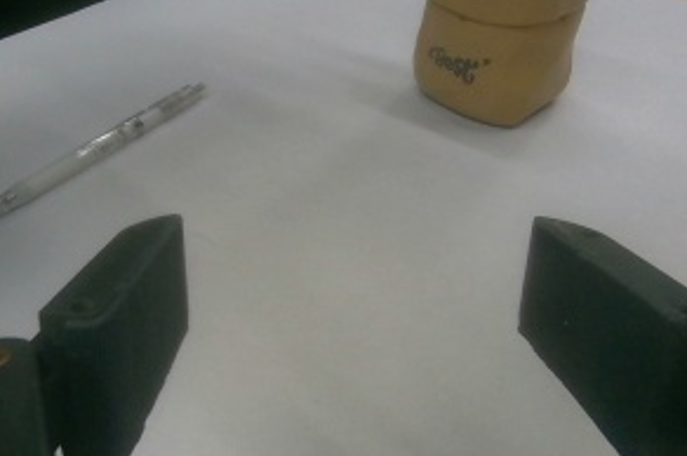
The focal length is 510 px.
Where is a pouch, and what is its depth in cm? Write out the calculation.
Position in the image: (497, 29)
Opposite edges: (424, 12), (570, 48)
Span in pixels = √((570 − 424)² + (48 − 12)²) = 150 px
True span ≈ 7.5 cm
Distance = focal length × true span ÷ span in pixels = 510 × 7.5 ÷ 150 = 25.5 cm
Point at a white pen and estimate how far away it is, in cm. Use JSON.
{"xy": [144, 123], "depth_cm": 31.0}
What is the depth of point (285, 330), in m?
0.20
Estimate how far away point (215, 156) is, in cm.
28.7
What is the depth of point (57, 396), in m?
0.07
